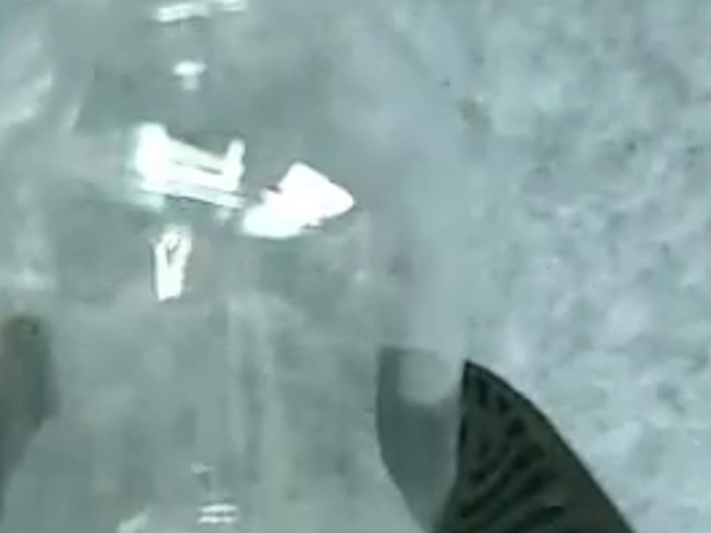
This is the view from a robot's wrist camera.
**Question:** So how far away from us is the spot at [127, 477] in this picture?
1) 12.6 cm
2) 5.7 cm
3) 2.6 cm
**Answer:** 1) 12.6 cm

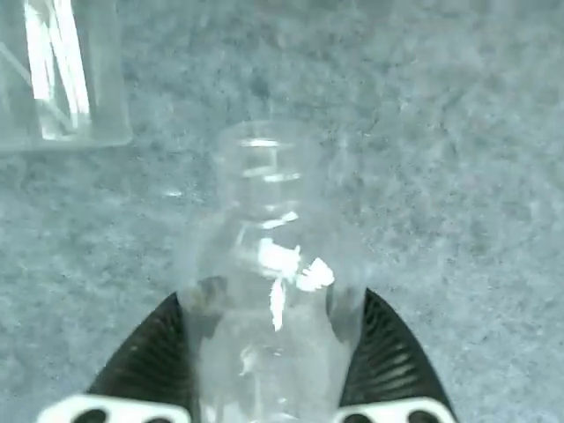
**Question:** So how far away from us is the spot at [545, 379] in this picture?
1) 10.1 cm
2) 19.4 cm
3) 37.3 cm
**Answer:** 2) 19.4 cm

